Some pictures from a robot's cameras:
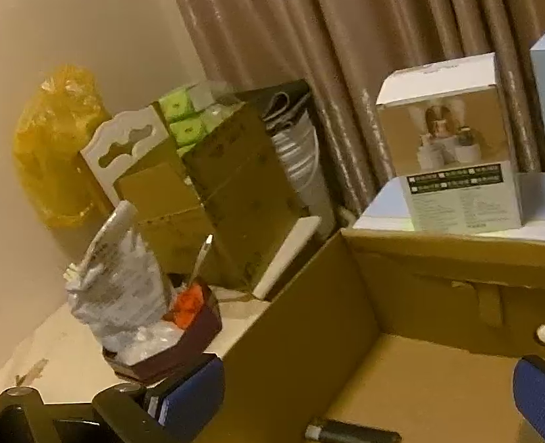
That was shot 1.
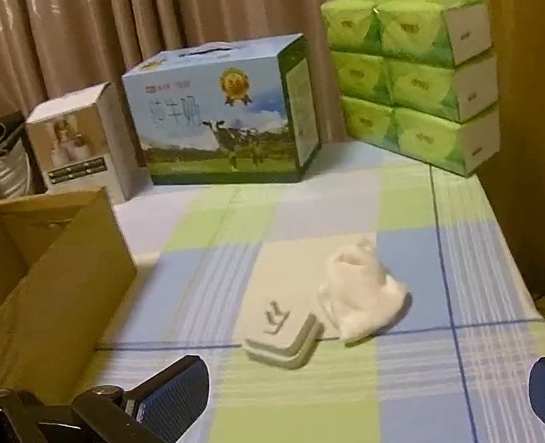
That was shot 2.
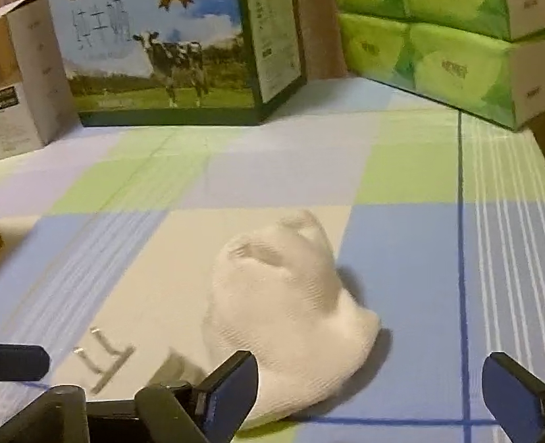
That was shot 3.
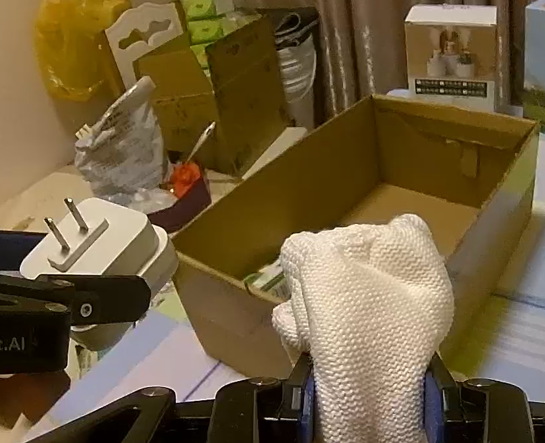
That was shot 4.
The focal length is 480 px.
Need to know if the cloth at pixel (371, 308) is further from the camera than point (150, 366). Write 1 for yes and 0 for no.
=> 0
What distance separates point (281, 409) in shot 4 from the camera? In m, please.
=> 0.10
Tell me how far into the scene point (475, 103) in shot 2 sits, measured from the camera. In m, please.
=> 0.62
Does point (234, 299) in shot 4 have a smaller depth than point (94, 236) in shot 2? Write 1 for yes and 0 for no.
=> 1
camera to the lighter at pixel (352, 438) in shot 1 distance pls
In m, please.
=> 0.38
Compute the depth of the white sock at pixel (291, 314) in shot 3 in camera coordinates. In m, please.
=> 0.22
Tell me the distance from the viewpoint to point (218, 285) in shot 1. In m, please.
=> 1.27
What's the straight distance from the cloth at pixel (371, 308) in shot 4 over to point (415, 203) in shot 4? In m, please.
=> 0.50
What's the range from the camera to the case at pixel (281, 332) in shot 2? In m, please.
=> 0.46
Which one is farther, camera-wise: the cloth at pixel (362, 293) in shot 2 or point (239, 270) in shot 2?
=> point (239, 270) in shot 2
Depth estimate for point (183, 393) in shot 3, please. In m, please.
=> 0.10
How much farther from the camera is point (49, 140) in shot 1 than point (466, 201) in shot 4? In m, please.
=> 0.81
